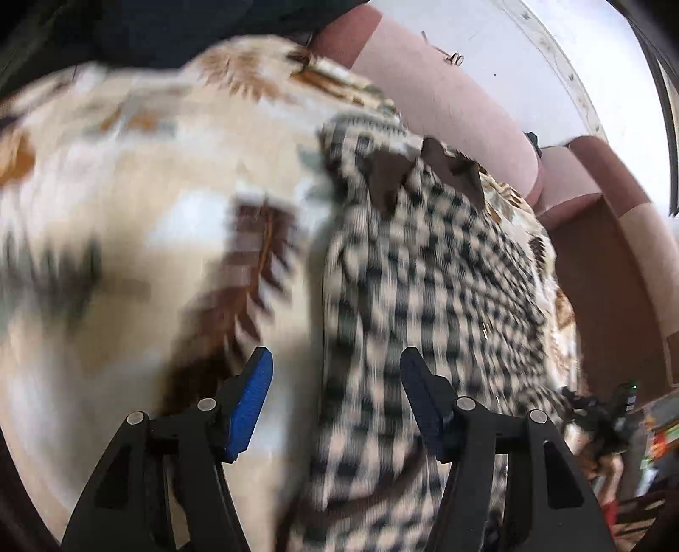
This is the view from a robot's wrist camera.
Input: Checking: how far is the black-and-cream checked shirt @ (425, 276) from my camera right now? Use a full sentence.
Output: The range from the camera to the black-and-cream checked shirt @ (425, 276) is 0.240 m.
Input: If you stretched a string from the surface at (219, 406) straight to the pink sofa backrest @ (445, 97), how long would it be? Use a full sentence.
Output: The estimated distance from the pink sofa backrest @ (445, 97) to the surface at (219, 406) is 0.658 m.
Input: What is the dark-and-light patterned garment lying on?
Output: A pale leaf-patterned fabric
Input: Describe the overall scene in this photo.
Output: A checked garment is spread out on a pale fabric printed with leaf shapes, which seems to cover a sofa or bed. Pink and brown padded upholstery runs behind it, with a white surface beyond. Black gripper fingers, one with a blue inner face, reach in from the bottom of the view.
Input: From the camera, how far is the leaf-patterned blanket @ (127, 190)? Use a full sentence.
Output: The leaf-patterned blanket @ (127, 190) appears at a camera distance of 0.115 m.
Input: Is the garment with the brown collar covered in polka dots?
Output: No, it has a checked pattern.
